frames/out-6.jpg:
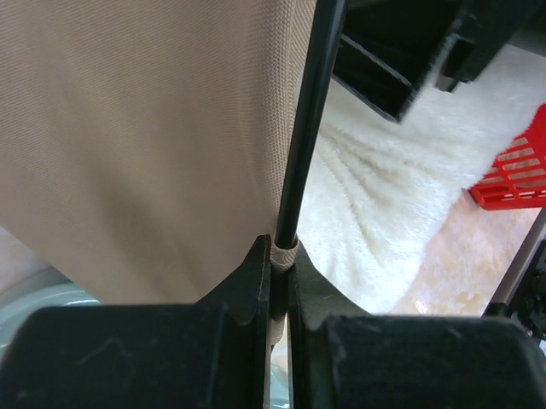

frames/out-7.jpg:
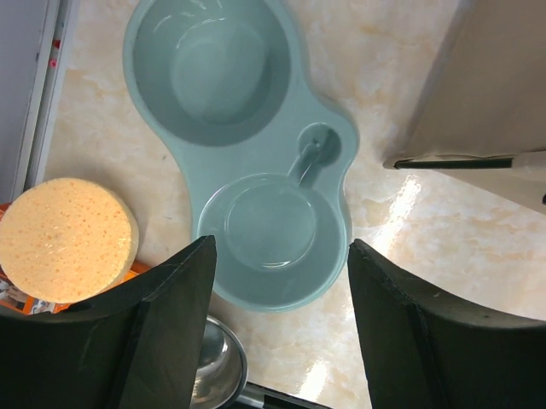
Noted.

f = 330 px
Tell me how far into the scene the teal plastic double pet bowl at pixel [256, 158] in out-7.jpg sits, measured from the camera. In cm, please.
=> 26.8 cm from the camera.
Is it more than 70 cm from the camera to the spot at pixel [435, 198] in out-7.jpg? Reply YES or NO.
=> NO
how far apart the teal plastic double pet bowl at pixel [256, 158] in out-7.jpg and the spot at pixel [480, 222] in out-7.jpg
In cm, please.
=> About 24.1 cm.
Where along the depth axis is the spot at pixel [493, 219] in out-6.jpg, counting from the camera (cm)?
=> The depth is 52.1 cm.
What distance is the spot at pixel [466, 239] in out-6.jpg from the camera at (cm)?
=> 48.1 cm or so.
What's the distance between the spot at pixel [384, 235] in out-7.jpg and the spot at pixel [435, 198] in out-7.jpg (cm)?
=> Around 6.2 cm, point to point.
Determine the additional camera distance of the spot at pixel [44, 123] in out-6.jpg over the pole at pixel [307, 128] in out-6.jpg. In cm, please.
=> 8.3 cm farther.
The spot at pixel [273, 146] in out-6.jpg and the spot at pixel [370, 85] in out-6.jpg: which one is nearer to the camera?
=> The spot at pixel [273, 146] in out-6.jpg is closer.
